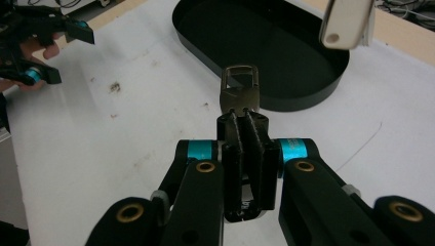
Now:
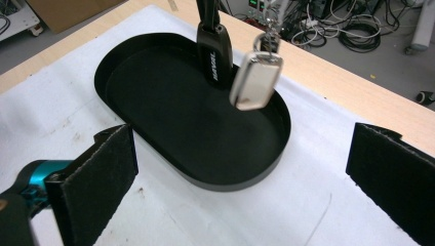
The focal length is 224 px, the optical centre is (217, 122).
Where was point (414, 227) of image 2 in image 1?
on the gripper
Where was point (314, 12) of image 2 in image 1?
out of view
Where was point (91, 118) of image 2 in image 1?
[166, 50]
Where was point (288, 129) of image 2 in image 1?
[345, 64]
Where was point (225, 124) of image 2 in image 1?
[284, 60]
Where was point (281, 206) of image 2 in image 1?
[331, 127]
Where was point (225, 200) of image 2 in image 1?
[279, 118]
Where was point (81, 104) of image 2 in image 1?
[158, 39]
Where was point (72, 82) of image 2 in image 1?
[150, 23]
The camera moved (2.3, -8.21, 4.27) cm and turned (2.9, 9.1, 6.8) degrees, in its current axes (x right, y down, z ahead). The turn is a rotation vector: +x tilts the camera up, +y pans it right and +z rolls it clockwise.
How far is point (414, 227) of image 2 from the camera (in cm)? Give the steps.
Same point in image 1: it moves with the camera, so can't triangulate
Depth by eye ≈ 6.6 cm
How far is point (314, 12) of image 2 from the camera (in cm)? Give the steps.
Same point in image 1: out of view, so can't triangulate
Depth by eye ≈ 132.1 cm
